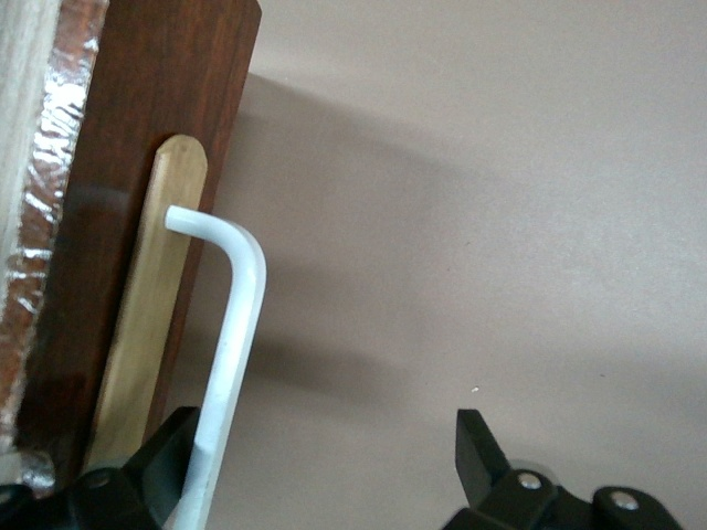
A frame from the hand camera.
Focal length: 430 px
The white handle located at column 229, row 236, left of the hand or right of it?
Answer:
left
